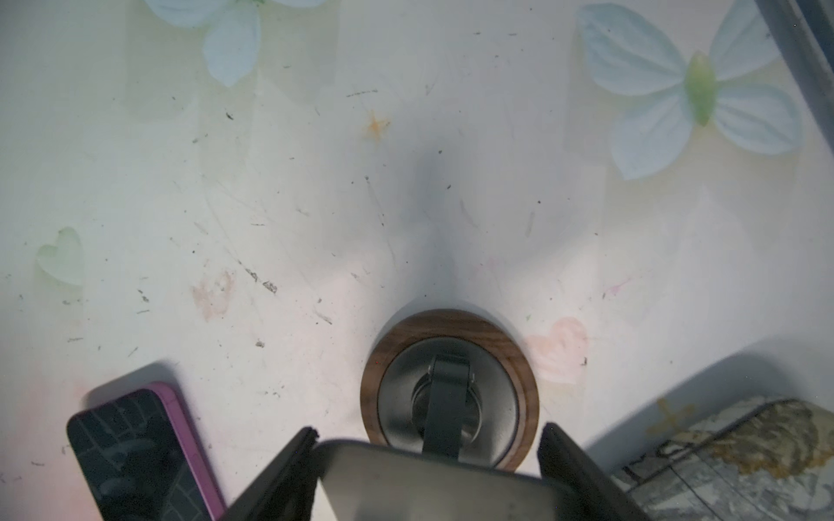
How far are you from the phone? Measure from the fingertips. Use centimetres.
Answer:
19.1 centimeters.
